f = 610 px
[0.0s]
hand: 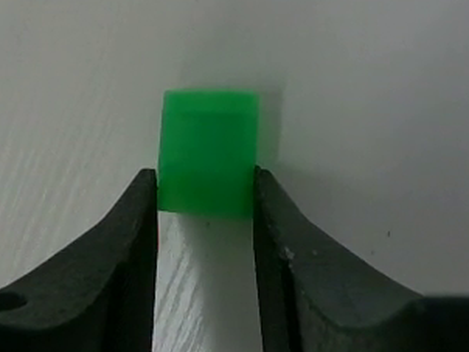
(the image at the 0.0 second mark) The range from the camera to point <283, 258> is 95 mm.
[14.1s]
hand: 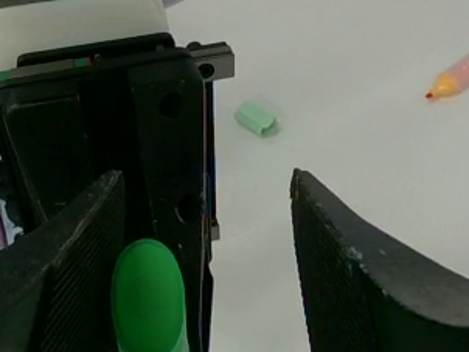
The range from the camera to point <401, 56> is 627 mm.
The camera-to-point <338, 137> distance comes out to 594 mm.
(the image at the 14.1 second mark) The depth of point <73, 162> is 174 mm.
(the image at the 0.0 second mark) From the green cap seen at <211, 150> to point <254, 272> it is 34 mm.
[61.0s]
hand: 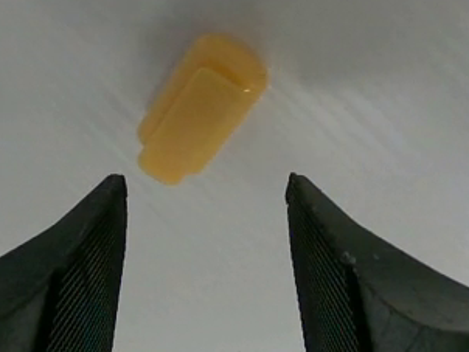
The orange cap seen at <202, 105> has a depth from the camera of 167 mm.
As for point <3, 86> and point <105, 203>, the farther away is point <3, 86>.
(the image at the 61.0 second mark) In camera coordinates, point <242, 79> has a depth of 162 mm.
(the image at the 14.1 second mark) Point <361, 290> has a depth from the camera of 84 mm.
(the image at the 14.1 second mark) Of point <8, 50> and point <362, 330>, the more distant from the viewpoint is point <8, 50>.
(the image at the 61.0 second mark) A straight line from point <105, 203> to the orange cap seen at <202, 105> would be 55 mm long.
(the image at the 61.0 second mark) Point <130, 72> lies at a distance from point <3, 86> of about 44 mm.
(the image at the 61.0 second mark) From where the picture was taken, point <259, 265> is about 216 mm away.
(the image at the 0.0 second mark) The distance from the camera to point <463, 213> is 143 mm.
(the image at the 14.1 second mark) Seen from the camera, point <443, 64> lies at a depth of 611 mm.
